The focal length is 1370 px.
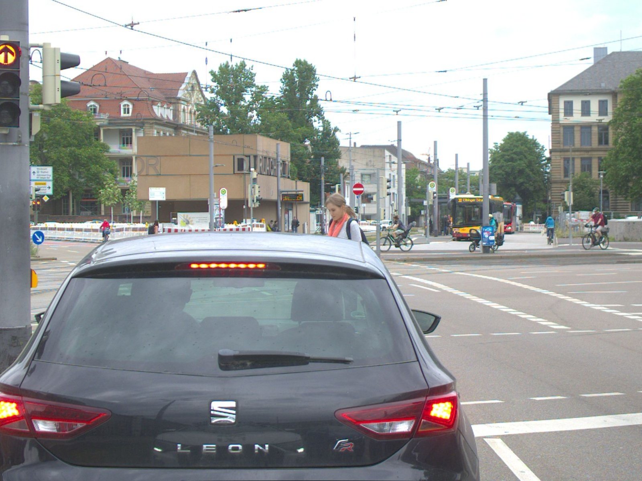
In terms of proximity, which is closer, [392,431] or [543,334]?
[392,431]

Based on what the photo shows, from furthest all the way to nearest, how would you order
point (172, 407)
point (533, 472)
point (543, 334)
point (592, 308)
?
point (592, 308)
point (543, 334)
point (533, 472)
point (172, 407)

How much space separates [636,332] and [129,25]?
12.4 meters

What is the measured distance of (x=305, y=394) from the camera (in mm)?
4287

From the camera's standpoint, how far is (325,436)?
4241 mm

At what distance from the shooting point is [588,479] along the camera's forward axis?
8.29 meters

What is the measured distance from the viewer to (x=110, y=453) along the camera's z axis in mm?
4180

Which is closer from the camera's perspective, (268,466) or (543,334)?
(268,466)

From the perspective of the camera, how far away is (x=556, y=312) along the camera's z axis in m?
23.9

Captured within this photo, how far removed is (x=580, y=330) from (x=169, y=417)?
1678 centimetres

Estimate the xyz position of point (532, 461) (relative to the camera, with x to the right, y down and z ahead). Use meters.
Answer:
(1.34, 1.40, 8.76)

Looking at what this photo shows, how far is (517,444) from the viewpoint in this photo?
953 cm

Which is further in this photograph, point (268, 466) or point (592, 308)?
point (592, 308)

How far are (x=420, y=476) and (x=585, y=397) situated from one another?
8334 mm

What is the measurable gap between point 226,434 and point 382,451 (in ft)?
1.59

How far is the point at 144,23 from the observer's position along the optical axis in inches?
1107

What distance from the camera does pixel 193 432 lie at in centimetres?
415

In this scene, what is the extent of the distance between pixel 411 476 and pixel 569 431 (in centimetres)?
614

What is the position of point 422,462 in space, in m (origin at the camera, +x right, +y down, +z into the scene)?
(0.32, 0.70, 4.35)

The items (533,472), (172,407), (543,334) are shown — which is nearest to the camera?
(172,407)

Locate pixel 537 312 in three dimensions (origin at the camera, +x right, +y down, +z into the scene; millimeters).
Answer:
(3762, 1237, 23894)

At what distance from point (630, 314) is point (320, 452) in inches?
800

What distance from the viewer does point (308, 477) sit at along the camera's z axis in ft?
13.7
